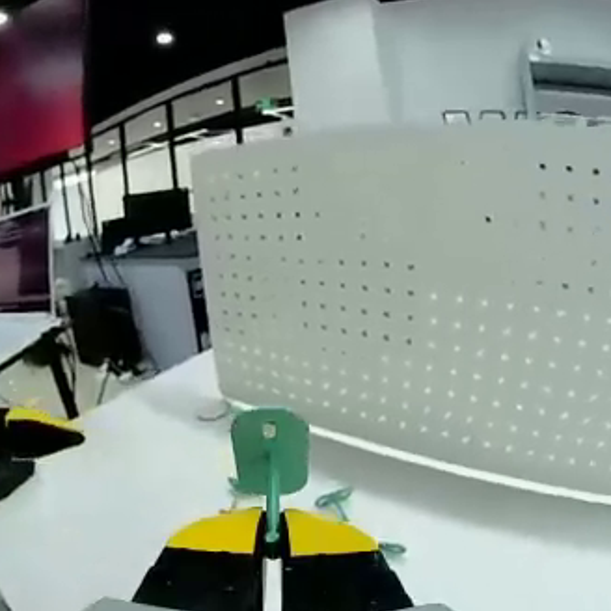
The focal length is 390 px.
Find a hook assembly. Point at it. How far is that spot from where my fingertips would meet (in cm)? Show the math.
Where the fingertips would meet: pixel (305, 487), depth ≈ 12.8 cm
Hook assembly: pixel (271, 453), depth ≈ 12.6 cm
Forward = object depth - fingertip depth = 12.6 - 12.8 = -0.2 cm
Right of the fingertips ≈ -1.2 cm
Down from the fingertips ≈ -1.3 cm
Total distance = sqrt(forward^2 + right^2 + down^2) = sqrt((-0.2)^2 + (-1.2)^2 + (-1.3)^2) = 1.8 cm
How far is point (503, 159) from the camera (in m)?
0.277
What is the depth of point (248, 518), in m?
0.094
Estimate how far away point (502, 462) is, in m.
0.363
